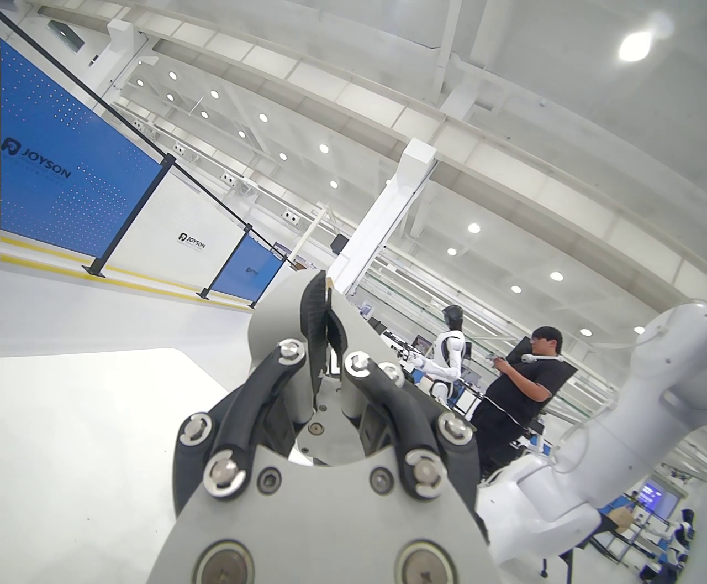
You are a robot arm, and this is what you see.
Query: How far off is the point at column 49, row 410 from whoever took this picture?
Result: About 0.325 meters
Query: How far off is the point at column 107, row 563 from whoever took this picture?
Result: About 0.230 meters
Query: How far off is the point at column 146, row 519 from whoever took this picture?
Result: About 0.298 meters
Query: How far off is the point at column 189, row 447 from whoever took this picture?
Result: About 0.082 meters
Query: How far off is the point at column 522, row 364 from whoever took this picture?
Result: About 1.717 meters
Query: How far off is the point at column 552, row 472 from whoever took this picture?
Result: About 0.418 meters
